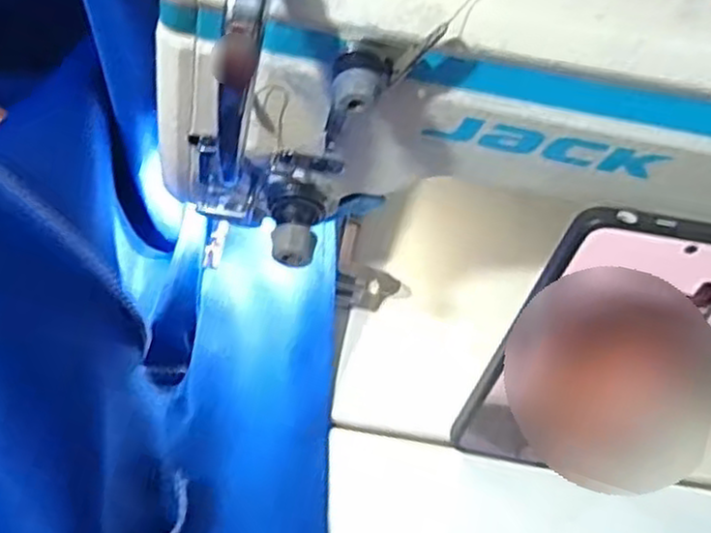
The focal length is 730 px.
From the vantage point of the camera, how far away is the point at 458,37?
22.9cm

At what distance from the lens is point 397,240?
0.45m

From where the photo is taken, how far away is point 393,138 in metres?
0.27

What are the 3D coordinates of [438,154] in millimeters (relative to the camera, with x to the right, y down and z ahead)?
(28, -41, 277)

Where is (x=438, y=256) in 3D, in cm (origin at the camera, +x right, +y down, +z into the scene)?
(4.4, -0.7, 44.6)

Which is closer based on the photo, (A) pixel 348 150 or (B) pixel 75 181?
(A) pixel 348 150

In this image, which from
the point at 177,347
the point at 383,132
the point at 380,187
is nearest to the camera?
the point at 383,132

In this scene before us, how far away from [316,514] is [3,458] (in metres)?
0.15

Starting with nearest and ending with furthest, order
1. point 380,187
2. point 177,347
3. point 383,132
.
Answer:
1. point 383,132
2. point 380,187
3. point 177,347

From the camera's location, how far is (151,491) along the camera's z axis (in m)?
0.33

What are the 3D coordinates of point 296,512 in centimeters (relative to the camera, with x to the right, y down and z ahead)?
(-3.1, 11.6, 36.1)

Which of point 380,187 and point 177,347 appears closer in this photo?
point 380,187

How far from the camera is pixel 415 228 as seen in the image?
0.45 metres

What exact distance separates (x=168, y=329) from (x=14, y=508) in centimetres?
11.8

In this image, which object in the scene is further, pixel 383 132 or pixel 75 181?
pixel 75 181

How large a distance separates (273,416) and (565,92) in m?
0.22

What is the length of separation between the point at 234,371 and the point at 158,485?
0.07 m

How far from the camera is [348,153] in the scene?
0.916 feet

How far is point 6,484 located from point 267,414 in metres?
0.14

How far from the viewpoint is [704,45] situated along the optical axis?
0.779ft

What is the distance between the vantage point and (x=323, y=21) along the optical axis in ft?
0.74

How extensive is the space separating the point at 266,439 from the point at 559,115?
0.695 ft

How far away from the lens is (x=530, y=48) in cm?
23.2
